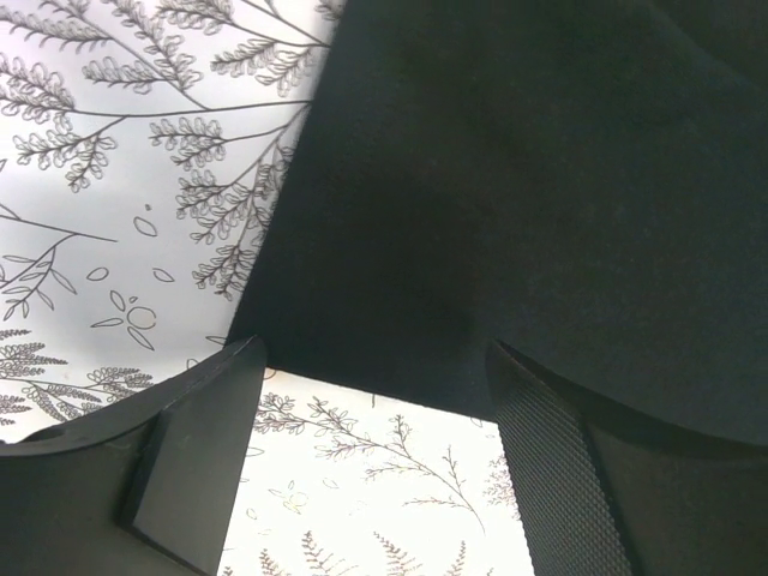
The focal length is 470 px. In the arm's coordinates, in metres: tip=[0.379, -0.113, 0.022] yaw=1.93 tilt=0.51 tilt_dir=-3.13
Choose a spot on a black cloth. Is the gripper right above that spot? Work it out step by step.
Black cloth: at (534, 174)
Spot straight below the gripper: (365, 335)
Error right in the picture ≈ 0.053 m
Error up in the picture ≈ 0.052 m
Picture right, in the arm's axes = (cos(yaw), sin(yaw)) = (cos(1.93), sin(1.93)) = (-0.352, 0.936)
Picture up, in the arm's axes = (-sin(yaw), cos(yaw)) = (-0.936, -0.352)
Move = error right × picture right + error up × picture up = 0.053 × (-0.352, 0.936) + 0.052 × (-0.936, -0.352) = (-0.067, 0.031) m
Target = tip + move = (0.379, -0.113) + (-0.067, 0.031) = (0.312, -0.082) m
Distance to move = √((-0.067)² + 0.031²) = 0.074 m
Lined up (within 0.02 m)? 0.074 ≥ 0.02, so no
